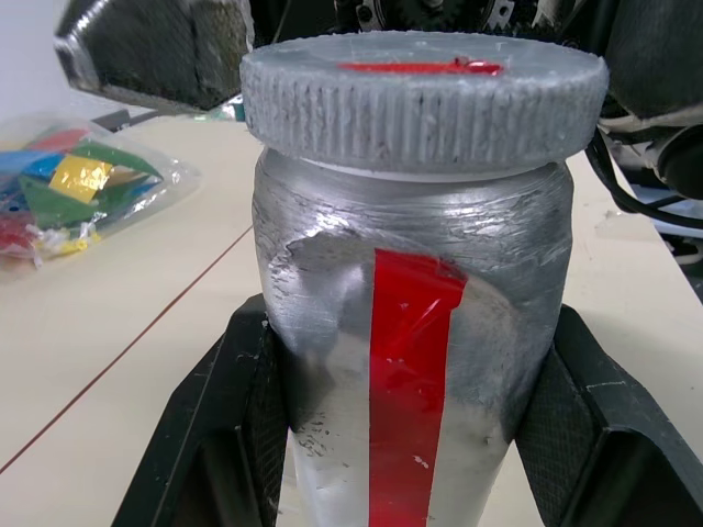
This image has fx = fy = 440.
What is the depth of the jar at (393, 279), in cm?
6.7
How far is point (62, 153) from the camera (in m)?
0.38
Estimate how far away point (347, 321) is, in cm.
6.2
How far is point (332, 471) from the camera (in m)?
0.08
